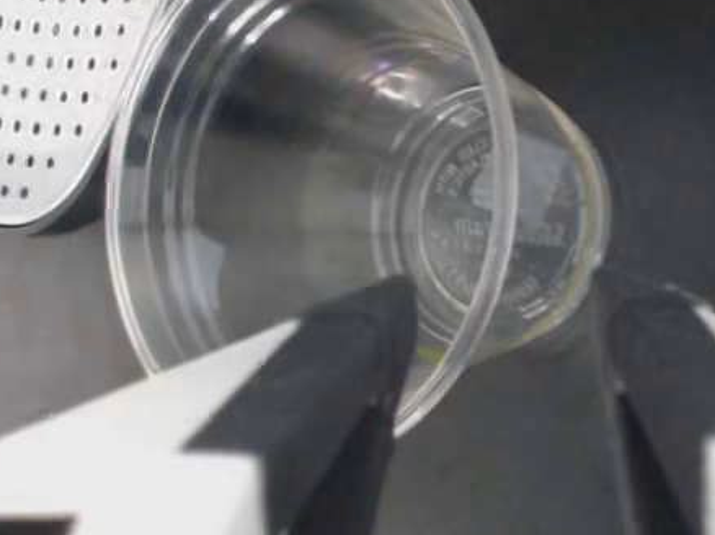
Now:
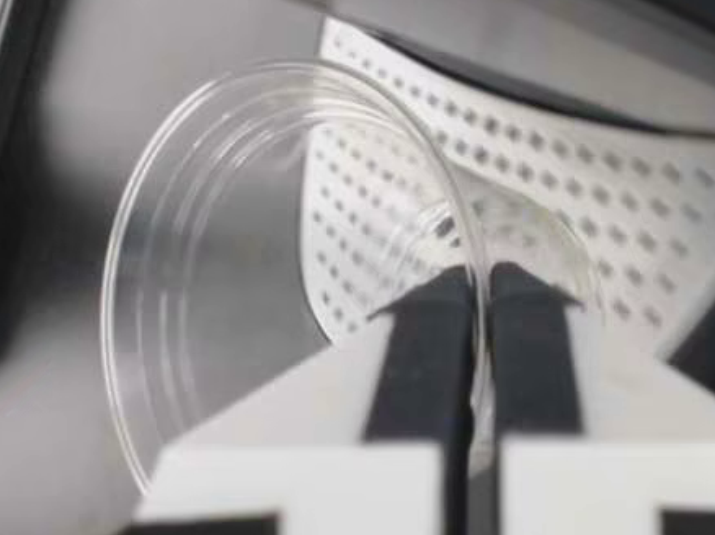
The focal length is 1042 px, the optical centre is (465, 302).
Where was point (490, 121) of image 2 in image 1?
out of view
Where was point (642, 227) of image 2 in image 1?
out of view
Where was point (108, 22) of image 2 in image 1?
out of view
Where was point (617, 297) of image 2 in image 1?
[89, 53]
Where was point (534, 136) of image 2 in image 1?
out of view
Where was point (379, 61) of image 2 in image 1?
out of view
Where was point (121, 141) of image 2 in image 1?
out of view
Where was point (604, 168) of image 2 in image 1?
out of view
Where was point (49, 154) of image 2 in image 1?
out of view
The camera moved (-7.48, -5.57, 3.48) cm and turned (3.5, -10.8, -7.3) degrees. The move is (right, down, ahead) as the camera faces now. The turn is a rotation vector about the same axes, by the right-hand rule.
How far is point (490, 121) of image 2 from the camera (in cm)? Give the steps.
Match in image 1: out of view, so can't triangulate
Estimated depth ~ 29.1 cm
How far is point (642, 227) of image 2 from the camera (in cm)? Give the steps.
Match in image 1: out of view, so can't triangulate
Estimated depth ~ 25.1 cm
